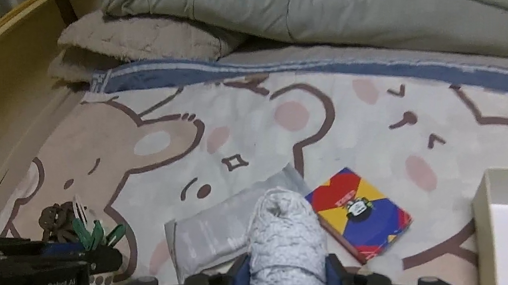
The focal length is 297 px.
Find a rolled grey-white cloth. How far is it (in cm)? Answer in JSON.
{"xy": [286, 262], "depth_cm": 12.0}
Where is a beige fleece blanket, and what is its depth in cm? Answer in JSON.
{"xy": [136, 38], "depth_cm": 48.6}
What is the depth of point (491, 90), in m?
0.34
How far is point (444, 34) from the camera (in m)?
0.44
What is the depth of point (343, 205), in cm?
27.3
